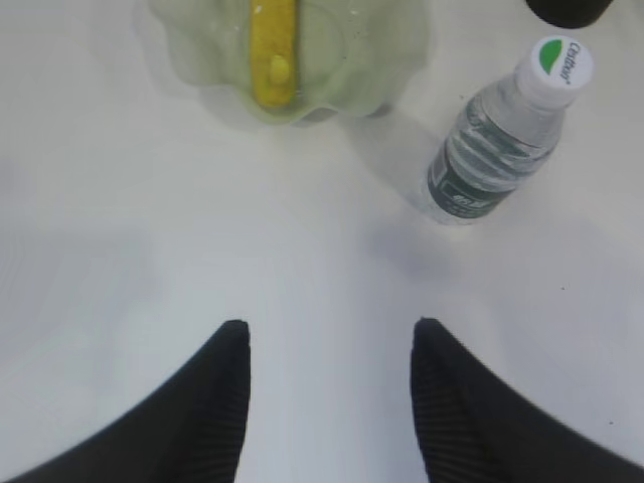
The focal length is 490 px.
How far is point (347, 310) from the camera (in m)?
0.374
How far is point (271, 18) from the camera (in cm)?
40.6
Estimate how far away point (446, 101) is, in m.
0.436
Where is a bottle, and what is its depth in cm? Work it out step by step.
Location: (506, 131)
Opposite edges: (474, 97), (542, 164)
Span in pixels = sqrt((542 - 474)**2 + (164 - 97)**2) = 95 px
True span ~ 5.7 cm
Distance = focal length * true span / span in pixels = 490 * 5.7 / 95 = 29.4 cm
